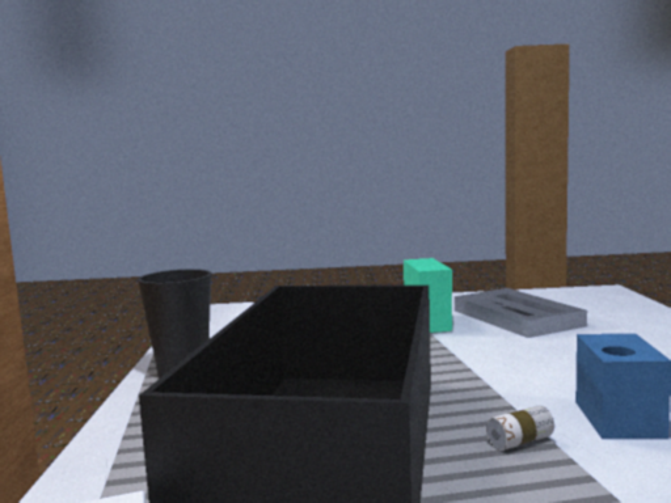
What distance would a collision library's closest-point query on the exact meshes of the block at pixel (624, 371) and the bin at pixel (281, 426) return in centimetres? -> ~14 cm
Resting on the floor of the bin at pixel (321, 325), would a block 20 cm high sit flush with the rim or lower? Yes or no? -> no
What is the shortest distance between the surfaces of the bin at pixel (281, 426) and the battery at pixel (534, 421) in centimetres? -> ~5 cm
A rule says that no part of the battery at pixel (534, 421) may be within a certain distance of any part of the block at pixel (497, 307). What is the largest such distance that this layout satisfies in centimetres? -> ~28 cm
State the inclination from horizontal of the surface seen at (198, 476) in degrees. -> ~90°
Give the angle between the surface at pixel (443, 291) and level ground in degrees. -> ~90°
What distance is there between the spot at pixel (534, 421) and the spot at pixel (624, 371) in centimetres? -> ~8 cm
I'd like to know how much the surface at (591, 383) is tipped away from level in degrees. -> ~90°
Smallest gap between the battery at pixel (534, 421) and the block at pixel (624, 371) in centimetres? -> ~4 cm
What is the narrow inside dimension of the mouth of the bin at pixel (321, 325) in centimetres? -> ~15 cm
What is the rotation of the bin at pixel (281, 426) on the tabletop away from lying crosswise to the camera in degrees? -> ~80°
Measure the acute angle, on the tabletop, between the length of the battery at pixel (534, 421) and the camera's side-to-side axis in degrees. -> ~26°
